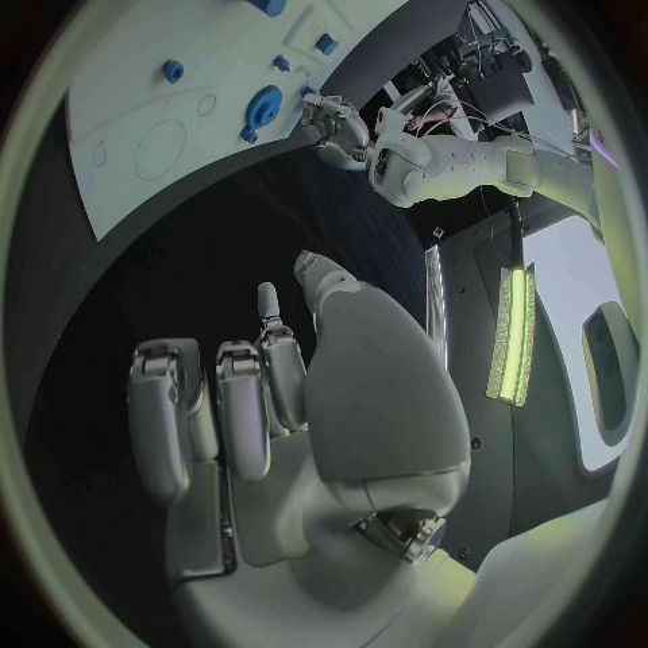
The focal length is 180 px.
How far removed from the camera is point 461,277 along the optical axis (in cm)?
177.2

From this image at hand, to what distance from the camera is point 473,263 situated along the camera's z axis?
5.517 ft

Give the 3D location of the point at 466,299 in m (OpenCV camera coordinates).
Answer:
(1.582, -0.205, 1.576)

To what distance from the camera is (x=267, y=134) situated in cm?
27.0

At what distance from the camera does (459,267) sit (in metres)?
1.852

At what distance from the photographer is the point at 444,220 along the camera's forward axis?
221.2 cm

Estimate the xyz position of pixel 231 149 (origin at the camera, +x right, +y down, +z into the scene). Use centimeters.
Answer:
(-13.9, -22.2, 22.3)

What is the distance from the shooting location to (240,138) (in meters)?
0.220

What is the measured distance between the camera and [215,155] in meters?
0.205

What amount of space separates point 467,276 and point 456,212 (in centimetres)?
93.3

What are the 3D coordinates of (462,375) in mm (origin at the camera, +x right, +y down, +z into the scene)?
(1222, 361, 1247)

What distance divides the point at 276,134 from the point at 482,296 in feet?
6.809

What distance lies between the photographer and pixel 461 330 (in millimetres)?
1473

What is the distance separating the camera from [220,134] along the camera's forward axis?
0.585 ft
